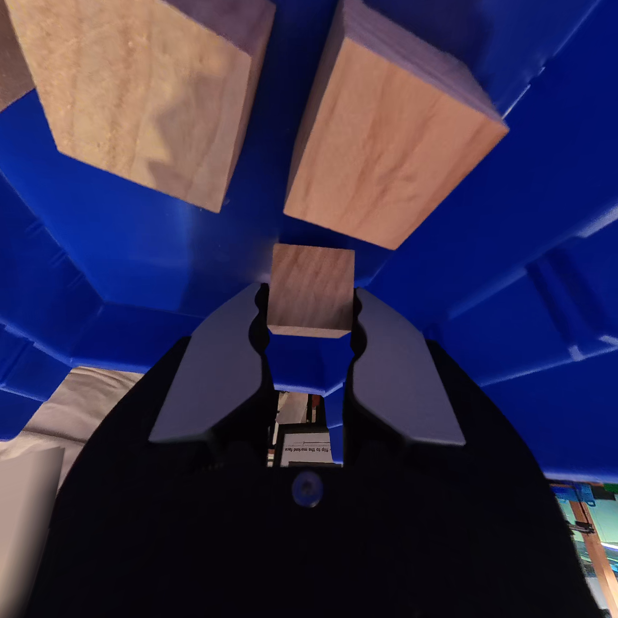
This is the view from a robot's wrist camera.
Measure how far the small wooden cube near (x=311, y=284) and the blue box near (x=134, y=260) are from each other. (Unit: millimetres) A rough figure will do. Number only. 118
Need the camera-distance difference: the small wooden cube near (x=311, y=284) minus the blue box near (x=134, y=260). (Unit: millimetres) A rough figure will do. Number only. -42
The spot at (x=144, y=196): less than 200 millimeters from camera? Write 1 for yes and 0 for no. 1
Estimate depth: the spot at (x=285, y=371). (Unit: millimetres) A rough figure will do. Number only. 222
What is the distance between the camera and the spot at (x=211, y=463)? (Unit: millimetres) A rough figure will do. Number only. 65
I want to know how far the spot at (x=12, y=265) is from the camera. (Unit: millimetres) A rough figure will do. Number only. 126
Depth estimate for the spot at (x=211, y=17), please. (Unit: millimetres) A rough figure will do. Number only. 47
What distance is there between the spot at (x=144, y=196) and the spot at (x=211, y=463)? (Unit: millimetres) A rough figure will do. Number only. 118
